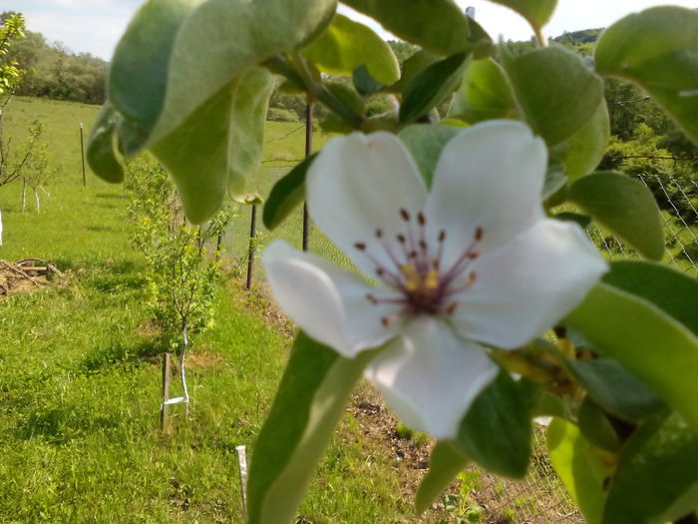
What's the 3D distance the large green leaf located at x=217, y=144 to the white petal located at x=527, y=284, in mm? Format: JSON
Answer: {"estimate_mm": 67}
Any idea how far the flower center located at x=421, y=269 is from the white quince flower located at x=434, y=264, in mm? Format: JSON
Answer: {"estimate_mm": 2}
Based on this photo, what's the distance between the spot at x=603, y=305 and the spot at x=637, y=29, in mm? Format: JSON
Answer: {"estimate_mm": 69}
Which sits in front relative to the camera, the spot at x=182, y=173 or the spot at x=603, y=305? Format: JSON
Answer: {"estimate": "spot at x=603, y=305"}
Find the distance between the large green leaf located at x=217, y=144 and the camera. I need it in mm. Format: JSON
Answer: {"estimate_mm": 185}
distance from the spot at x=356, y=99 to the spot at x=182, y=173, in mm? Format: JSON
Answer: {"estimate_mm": 36}
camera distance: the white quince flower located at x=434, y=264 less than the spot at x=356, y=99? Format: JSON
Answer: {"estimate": true}
